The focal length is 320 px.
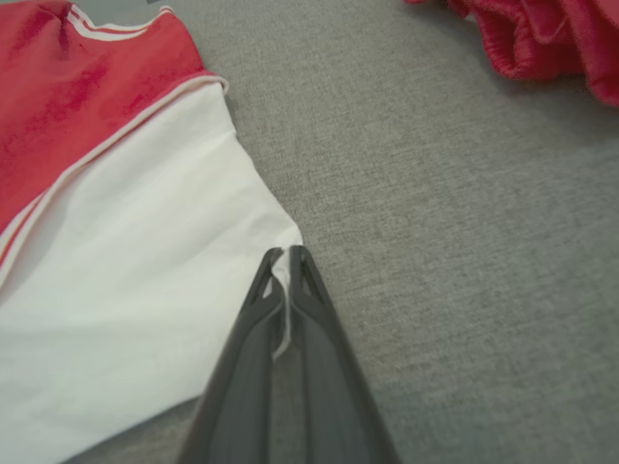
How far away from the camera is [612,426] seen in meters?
0.079

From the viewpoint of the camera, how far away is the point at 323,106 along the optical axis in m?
0.136

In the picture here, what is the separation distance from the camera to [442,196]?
11.0 centimetres

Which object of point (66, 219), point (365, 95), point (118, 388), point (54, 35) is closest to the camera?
point (118, 388)

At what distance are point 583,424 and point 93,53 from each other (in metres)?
0.269

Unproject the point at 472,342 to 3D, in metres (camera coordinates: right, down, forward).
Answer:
(0.043, 0.030, 0.090)

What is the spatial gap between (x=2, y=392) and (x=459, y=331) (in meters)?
0.137

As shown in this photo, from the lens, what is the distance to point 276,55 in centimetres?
15.9

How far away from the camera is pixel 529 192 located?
109mm

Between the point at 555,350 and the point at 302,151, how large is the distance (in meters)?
0.099

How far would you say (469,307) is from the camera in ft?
0.307

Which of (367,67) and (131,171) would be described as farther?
(367,67)

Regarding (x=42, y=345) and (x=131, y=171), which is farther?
(x=131, y=171)

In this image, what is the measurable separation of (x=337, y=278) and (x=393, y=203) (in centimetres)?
3.2

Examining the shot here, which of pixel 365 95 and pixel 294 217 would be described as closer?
pixel 294 217

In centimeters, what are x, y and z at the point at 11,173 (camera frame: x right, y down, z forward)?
(-12.9, -2.6, 12.1)

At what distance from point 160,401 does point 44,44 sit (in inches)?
9.68

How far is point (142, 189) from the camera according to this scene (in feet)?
0.380

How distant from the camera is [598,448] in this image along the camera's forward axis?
78mm

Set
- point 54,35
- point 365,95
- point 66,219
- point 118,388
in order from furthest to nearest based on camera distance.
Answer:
1. point 54,35
2. point 365,95
3. point 66,219
4. point 118,388

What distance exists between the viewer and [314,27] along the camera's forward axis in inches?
6.62

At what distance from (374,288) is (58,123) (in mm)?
158

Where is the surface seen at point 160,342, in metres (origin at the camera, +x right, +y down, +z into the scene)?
(-0.044, 0.033, 0.091)
